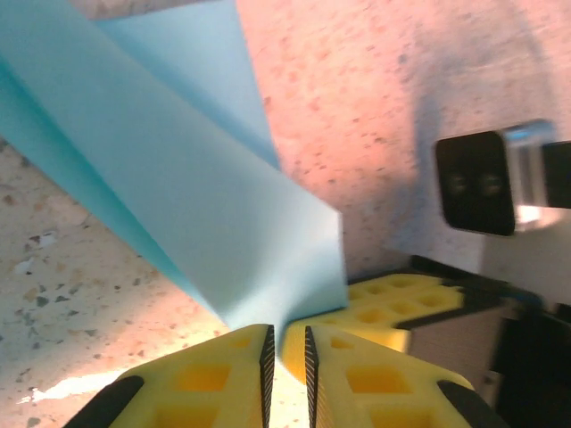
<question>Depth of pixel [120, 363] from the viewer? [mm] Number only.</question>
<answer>101</answer>
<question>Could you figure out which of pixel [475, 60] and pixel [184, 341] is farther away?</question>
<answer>pixel [475, 60]</answer>
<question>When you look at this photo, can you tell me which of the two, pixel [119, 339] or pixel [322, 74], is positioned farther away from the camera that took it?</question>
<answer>pixel [322, 74]</answer>
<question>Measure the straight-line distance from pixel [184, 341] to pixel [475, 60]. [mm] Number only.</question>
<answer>209</answer>
